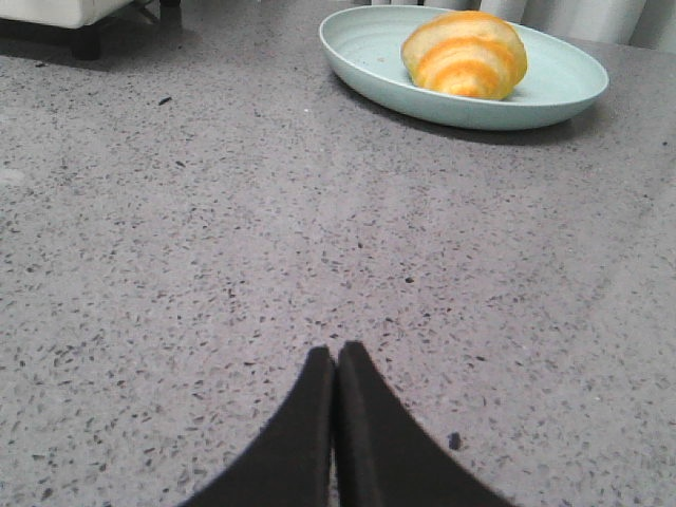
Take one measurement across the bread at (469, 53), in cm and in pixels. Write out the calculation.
Physical size ~ 8.2 cm
Edges: (404, 44), (526, 61)
Apparent size = sqrt((526 - 404)**2 + (61 - 44)**2) = 123 px
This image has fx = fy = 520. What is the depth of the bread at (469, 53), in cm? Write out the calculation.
Depth = focal length * physical size / apparent size = 520 * 8.2 / 123 = 34.7 cm
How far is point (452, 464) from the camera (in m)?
0.07
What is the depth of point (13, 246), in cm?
19.5
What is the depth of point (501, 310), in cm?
19.8
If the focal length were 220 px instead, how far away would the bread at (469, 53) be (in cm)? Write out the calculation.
Depth = focal length * physical size / apparent size = 220 * 8.2 / 123 = 14.7 cm
